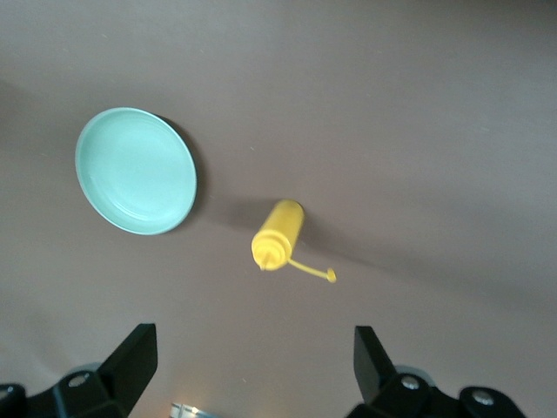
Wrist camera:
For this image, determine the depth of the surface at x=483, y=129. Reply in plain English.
The surface at x=483, y=129 sits about 43.6 cm away.
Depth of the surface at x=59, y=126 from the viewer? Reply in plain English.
It's roughly 53.9 cm from the lens.
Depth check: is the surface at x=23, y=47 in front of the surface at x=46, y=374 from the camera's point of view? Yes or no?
yes
